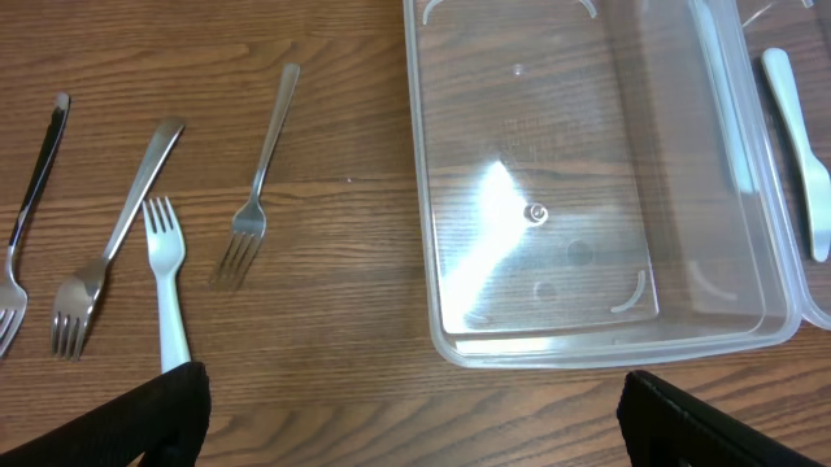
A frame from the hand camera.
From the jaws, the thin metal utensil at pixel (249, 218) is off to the left as seen in the photo.
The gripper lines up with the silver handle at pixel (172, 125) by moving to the left.
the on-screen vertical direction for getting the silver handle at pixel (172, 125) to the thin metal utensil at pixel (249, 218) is down
